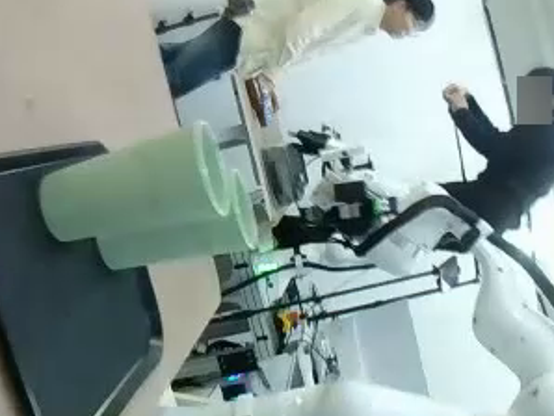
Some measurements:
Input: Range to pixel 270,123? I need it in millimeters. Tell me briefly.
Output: The depth of pixel 270,123 is 2626mm.
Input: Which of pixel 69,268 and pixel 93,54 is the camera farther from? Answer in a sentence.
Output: From the camera's viewpoint, the farther of pixel 69,268 and pixel 93,54 is pixel 93,54.
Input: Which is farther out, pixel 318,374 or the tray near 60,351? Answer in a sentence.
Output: Seen from the camera, of pixel 318,374 and the tray near 60,351 the further one is pixel 318,374.
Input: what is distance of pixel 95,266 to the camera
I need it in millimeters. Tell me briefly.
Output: In camera coordinates, pixel 95,266 has a depth of 679mm.
